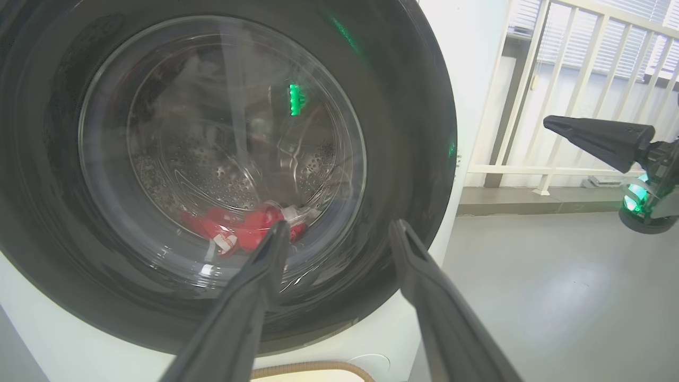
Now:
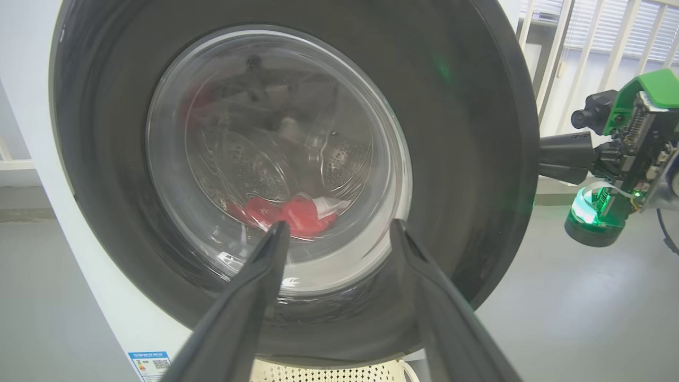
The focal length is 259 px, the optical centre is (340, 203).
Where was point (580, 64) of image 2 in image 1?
[552, 78]
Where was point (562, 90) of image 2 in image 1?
[536, 101]
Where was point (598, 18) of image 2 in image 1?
[570, 34]
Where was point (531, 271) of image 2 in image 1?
[509, 281]
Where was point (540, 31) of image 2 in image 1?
[515, 44]
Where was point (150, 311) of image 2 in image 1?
[82, 340]
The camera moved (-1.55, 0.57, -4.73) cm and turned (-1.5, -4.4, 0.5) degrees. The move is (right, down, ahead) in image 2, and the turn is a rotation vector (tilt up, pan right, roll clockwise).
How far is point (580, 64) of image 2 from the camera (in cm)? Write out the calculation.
Match in image 1: (552, 78)
Lens distortion: too large to triangulate
Depth ~ 134.1 cm
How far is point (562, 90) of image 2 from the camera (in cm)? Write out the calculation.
Match in image 1: (536, 101)
Lens distortion: too large to triangulate
Depth ~ 142.9 cm
